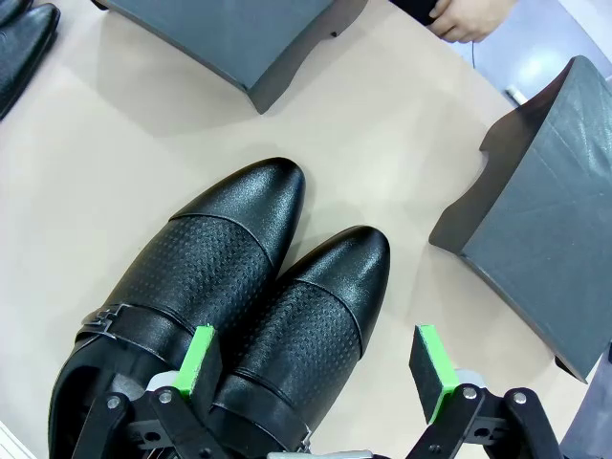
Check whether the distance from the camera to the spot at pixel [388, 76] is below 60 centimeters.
yes
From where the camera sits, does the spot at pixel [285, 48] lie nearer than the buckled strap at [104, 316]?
no
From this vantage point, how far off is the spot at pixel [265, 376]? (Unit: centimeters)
17.6 centimeters
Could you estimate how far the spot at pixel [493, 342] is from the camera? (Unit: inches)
11.2 inches
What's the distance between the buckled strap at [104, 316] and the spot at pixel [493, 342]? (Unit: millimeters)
320 millimeters
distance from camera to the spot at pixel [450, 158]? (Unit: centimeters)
30.5 centimeters
